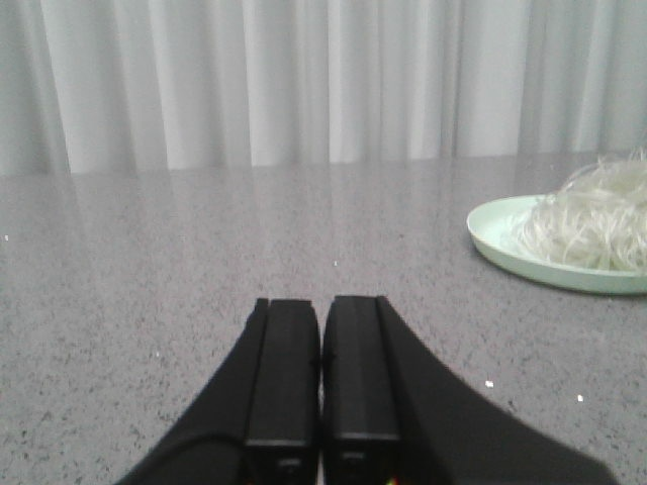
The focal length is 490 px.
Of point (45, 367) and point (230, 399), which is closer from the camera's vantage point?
point (230, 399)

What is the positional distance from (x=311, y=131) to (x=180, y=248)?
391 mm

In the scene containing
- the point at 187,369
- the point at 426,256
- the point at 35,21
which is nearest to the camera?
the point at 187,369

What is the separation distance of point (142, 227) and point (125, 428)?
31.8 centimetres

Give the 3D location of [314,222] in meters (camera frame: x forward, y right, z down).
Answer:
(0.522, -0.010, 0.003)

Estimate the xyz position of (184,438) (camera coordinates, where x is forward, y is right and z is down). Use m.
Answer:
(0.069, -0.019, 0.030)

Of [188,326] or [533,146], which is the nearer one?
[188,326]

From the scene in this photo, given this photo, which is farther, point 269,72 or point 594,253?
point 269,72

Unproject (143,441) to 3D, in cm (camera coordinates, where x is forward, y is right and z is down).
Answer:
(23.4, -8.5, 10.3)

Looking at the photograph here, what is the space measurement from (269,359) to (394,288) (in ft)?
0.949

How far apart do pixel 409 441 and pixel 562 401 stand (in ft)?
0.705

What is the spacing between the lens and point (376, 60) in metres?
0.764

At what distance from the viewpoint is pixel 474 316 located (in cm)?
32.8

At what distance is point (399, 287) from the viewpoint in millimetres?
373

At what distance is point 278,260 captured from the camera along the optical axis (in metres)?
0.430

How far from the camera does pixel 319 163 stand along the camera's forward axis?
804 millimetres

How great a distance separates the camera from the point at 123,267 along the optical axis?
16.98 inches

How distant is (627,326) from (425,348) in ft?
0.919

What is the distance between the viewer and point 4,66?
741 mm

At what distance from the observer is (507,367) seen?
0.276 metres

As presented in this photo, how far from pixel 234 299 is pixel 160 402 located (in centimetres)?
11.3

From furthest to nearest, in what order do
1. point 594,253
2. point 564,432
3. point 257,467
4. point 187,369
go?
point 594,253
point 187,369
point 564,432
point 257,467

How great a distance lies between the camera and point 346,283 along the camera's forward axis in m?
0.382
